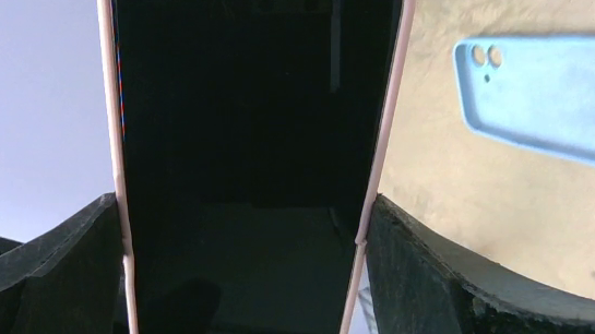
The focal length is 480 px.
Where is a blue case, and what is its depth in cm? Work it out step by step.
Location: (564, 95)
Endpoints: (562, 35), (564, 156)
Size in pixels = √((564 − 562)² + (156 − 35)²) = 121 px
Physical size ≈ 7.8 cm
Distance = focal length × physical size ÷ size in pixels = 480 × 7.8 ÷ 121 = 30.9 cm
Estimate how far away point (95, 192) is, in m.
0.74
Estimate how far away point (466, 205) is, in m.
0.43
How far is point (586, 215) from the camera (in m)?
0.31
